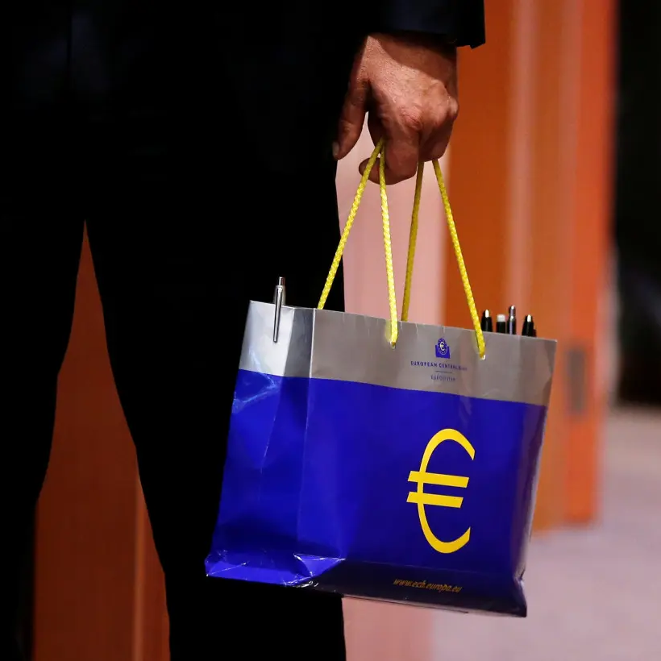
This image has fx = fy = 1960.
Edge to edge, how wide is the shopping bag near (384, 450)?
Answer: Roughly 0.25 m.
What depth does the camera see the shopping bag near (384, 450) at?
Answer: Roughly 1.59 m.
